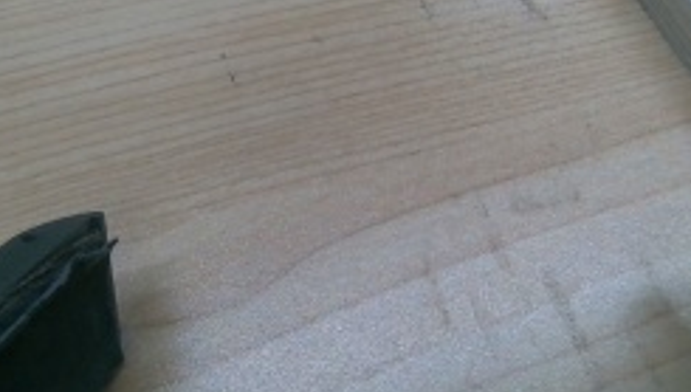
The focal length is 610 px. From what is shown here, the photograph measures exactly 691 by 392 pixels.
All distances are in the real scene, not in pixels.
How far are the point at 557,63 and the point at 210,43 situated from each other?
70 mm

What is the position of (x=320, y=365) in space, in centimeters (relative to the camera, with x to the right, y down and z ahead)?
(-0.4, 2.7, 9.6)

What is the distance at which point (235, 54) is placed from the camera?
12.3 cm

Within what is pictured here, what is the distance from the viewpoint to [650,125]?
0.115 metres

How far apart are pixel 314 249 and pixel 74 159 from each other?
0.048 metres

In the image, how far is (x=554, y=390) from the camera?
93 millimetres

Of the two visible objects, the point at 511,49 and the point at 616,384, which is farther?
the point at 511,49

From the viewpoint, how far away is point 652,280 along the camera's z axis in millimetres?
101

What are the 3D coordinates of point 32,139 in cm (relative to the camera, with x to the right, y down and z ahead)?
(-5.9, -1.1, 11.5)

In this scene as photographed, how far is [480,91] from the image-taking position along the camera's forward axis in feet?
0.389

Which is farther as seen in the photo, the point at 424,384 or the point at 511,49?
the point at 511,49

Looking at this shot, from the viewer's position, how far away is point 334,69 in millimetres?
121

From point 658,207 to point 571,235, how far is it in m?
0.017

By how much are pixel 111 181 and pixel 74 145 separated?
1.1 cm

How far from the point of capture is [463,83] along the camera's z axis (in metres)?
0.119

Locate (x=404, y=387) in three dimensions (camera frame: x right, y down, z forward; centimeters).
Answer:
(0.9, 3.0, 9.4)

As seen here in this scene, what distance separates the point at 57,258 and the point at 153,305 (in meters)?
0.030

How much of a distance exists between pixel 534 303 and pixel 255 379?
0.046m

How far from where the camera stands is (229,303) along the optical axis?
0.330 ft

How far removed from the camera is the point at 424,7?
5.05 inches
